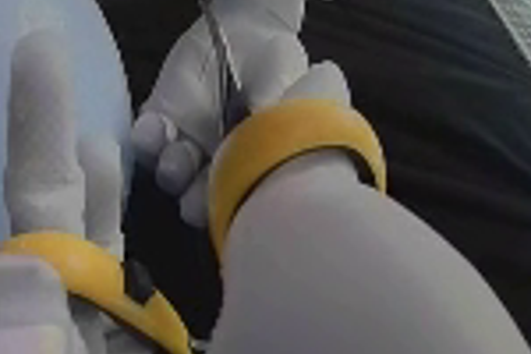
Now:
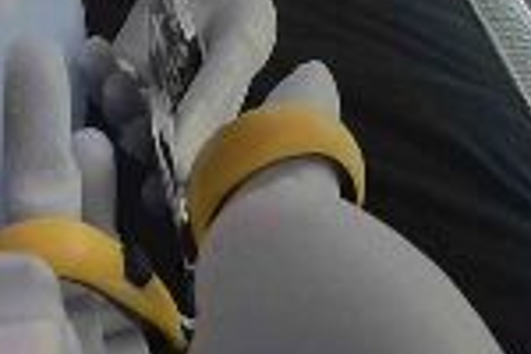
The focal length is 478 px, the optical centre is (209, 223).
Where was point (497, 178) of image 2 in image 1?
[522, 171]
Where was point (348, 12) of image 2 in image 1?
[366, 17]
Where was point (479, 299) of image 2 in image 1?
[510, 295]
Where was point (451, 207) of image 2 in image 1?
[478, 204]
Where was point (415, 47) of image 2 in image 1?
[434, 46]
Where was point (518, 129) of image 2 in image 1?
out of view
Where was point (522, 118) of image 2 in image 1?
out of view
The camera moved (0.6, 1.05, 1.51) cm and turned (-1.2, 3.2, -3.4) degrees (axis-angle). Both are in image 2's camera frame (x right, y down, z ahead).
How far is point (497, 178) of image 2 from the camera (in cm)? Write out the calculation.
In image 1: (522, 171)
Lens distortion: too large to triangulate
Depth ≈ 137.9 cm
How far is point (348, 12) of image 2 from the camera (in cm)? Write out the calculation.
In image 1: (366, 17)
Lens distortion: too large to triangulate
Depth ≈ 166.9 cm
